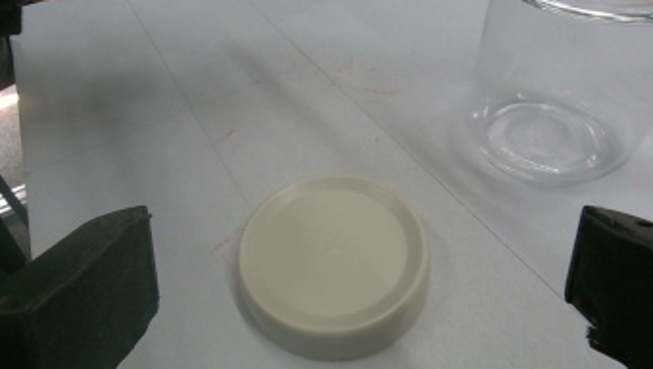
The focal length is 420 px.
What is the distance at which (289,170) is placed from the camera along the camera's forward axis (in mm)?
234

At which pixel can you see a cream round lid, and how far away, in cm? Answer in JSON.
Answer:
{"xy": [331, 262], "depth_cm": 17.1}

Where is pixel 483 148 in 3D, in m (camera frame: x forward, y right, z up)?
(0.234, 0.087, 0.020)

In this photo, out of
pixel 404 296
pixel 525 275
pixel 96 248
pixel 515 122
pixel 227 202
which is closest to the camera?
pixel 96 248

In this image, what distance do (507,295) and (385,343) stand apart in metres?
0.058

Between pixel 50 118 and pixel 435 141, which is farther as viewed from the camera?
pixel 50 118

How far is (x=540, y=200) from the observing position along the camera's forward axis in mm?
207

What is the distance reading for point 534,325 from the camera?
0.544ft

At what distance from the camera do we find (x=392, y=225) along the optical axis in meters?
0.181

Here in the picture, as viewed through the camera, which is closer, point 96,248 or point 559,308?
point 96,248

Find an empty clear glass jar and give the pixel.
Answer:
[588, 72]

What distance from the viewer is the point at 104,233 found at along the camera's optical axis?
7.3 centimetres

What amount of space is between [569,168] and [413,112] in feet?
0.298

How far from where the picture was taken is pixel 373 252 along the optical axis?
0.565ft

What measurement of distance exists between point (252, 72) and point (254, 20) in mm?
77

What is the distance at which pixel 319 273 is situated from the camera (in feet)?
0.549

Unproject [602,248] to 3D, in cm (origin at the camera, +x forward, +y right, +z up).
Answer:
(7.7, 5.1, -1.2)

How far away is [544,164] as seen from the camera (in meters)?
0.223

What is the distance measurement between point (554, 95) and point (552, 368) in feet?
0.416
